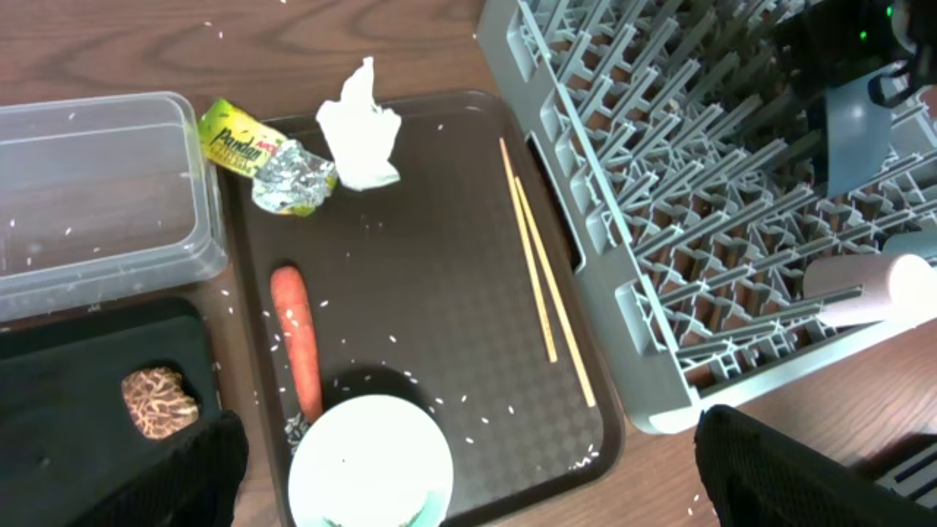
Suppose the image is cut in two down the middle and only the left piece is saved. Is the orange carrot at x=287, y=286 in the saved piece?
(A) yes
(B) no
A
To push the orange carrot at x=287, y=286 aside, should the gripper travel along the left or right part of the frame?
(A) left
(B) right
A
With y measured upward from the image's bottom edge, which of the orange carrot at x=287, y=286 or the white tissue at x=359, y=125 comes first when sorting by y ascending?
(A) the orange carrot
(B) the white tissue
A
